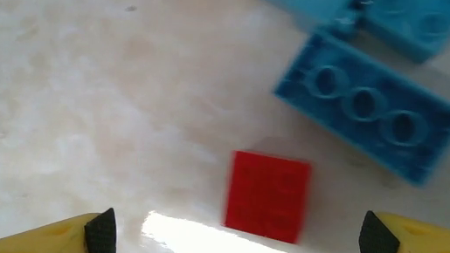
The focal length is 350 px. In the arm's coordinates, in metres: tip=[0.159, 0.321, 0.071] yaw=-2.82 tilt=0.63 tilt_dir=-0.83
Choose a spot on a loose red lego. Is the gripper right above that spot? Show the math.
Loose red lego: at (267, 195)
Going straight down, the gripper lands at: (269, 202)
Offset right in the picture ≈ 0.000 m
Offset up in the picture ≈ 0.003 m
Picture right, in the arm's axes = (cos(yaw), sin(yaw)) = (cos(-2.82), sin(-2.82)) = (-0.949, -0.316)
Picture up, in the arm's axes = (-sin(yaw), cos(yaw)) = (0.316, -0.949)
Move = offset right * picture right + offset up * picture up = 0.000 * (-0.949, -0.316) + 0.003 * (0.316, -0.949) = (0.001, -0.003) m
Target = tip + move = (0.159, 0.321) + (0.001, -0.003) = (0.160, 0.318) m
Length of the move = sqrt(0.001^2 + (-0.003)^2) = 0.003 m
Lined up (within 0.02 m)? 0.003 < 0.02, so yes
